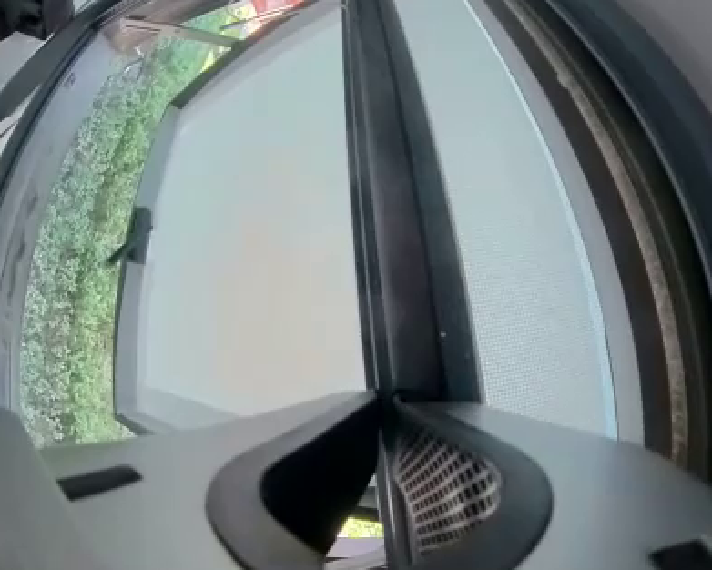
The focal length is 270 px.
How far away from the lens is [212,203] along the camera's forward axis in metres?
0.449

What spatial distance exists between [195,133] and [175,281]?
0.361 meters

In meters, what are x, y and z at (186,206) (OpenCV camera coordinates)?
(-0.338, -0.147, 0.493)

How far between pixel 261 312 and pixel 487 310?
0.264 m

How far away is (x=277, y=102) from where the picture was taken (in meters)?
0.421

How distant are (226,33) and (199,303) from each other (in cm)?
59.5

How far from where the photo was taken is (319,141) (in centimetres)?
35.6

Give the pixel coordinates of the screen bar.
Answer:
(388,197)

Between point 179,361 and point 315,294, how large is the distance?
29.7 cm

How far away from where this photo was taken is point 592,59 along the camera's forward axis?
0.346ft

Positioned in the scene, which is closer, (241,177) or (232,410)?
(232,410)

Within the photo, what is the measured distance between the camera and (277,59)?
45.4 cm

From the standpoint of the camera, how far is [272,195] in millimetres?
378

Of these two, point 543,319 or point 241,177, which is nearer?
point 543,319

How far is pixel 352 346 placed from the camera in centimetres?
27.9

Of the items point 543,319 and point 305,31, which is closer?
point 543,319

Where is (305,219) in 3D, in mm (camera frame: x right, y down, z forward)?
(-65, -82, 341)

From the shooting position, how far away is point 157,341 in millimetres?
468
